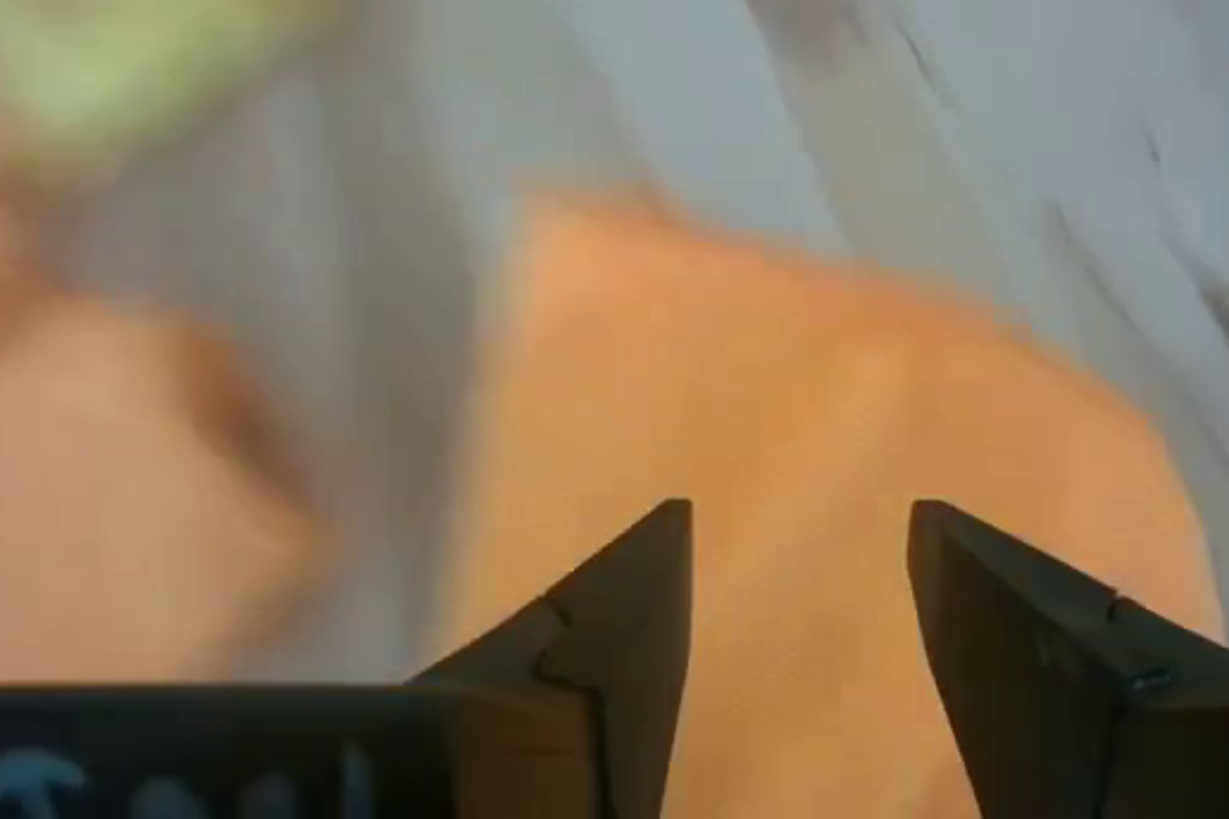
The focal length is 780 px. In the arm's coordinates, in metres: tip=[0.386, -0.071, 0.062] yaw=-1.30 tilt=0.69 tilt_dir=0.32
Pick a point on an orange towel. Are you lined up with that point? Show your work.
Orange towel: pixel (722, 374)
Spot straight below the gripper: (789, 568)
Error right in the picture ≈ -0.013 m
Error up in the picture ≈ 0.042 m
Picture right, in the arm's axes = (cos(yaw), sin(yaw)) = (cos(-1.30), sin(-1.30)) = (0.267, -0.964)
Picture up, in the arm's axes = (-sin(yaw), cos(yaw)) = (0.964, 0.267)
Move = error right × picture right + error up × picture up = -0.013 × (0.267, -0.964) + 0.042 × (0.964, 0.267) = (0.037, 0.024) m
New position = tip + move = (0.386, -0.071) + (0.037, 0.024) = (0.423, -0.047) m
Length of the move = √(0.037² + 0.024²) = 0.044 m
Lined up (within 0.02 m)? 0.044 ≥ 0.02, so no
